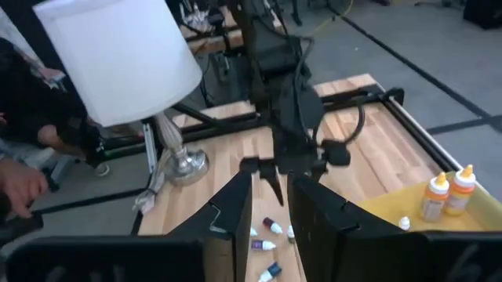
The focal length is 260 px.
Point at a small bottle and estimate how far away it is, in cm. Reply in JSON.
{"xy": [464, 180], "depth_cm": 43.4}
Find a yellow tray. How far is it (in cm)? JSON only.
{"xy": [396, 204], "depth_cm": 51.2}
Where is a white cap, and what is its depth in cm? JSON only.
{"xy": [405, 220], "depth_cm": 45.6}
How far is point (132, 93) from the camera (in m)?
0.46
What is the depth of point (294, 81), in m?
0.35
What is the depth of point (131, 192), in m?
1.97
